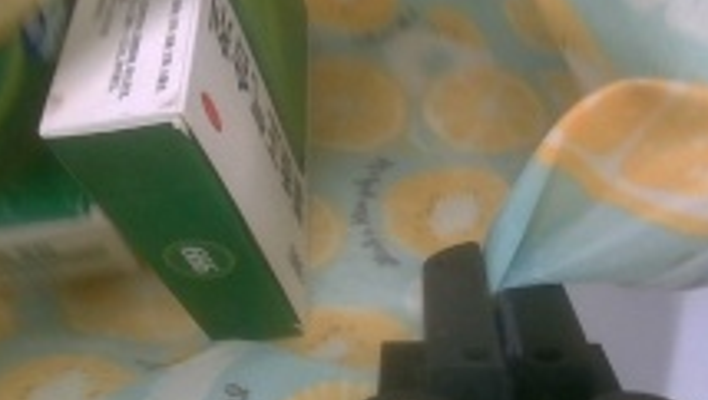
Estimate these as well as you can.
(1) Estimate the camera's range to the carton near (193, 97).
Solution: The z-distance from the camera to the carton near (193, 97) is 14.5 centimetres.
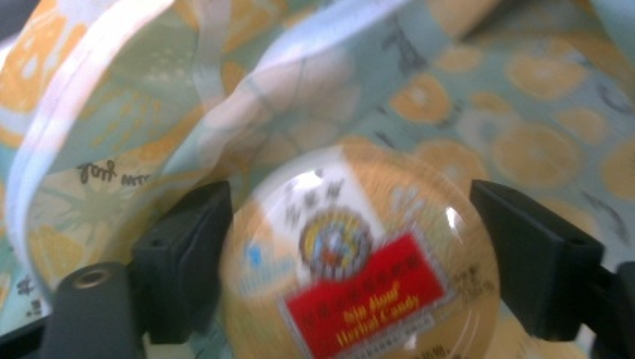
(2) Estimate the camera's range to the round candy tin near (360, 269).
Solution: The z-distance from the camera to the round candy tin near (360, 269) is 6.6 centimetres.
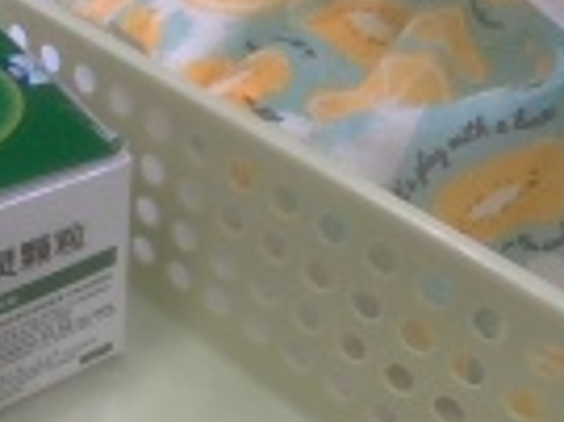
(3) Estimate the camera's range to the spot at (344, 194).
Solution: The z-distance from the camera to the spot at (344, 194) is 22.2 centimetres.
